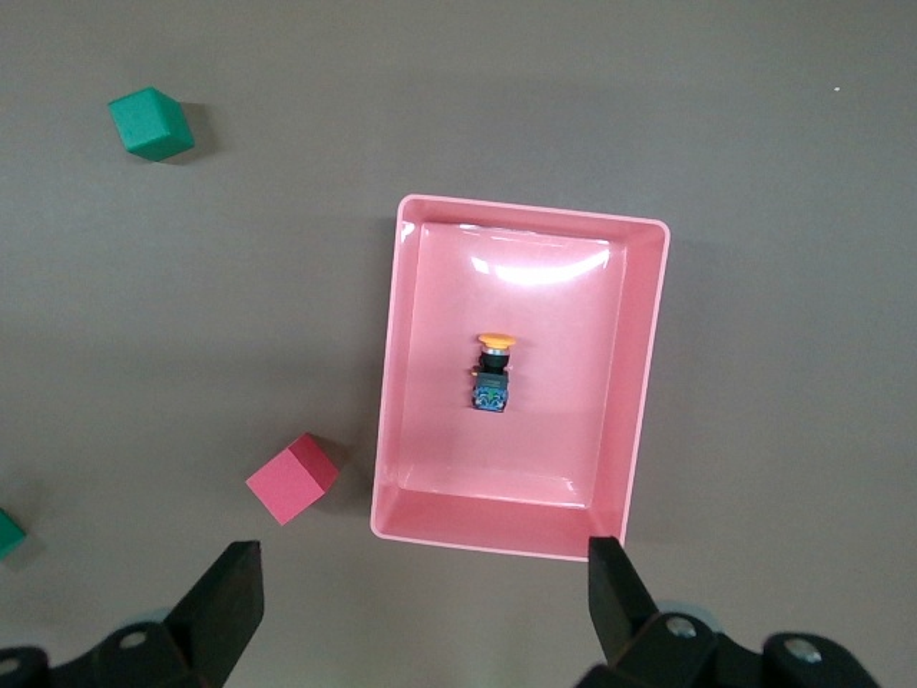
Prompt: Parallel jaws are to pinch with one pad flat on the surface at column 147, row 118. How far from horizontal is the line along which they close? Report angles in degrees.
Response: About 90 degrees.

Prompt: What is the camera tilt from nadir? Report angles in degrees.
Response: About 8 degrees.

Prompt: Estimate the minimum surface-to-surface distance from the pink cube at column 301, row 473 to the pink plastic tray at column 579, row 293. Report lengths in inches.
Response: About 2.1 inches.

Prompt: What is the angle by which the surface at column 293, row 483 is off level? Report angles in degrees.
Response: About 2 degrees.

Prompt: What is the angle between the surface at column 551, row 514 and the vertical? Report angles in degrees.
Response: About 6 degrees.

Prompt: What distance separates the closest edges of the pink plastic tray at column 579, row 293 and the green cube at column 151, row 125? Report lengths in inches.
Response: About 9.5 inches.

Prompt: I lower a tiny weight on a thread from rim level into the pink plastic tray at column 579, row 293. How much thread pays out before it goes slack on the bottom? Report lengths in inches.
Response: About 3.7 inches.

